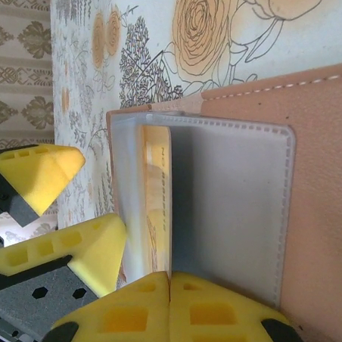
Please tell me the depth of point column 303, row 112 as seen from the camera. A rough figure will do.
around 6 cm
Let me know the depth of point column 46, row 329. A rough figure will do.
around 13 cm
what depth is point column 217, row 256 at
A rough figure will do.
around 9 cm
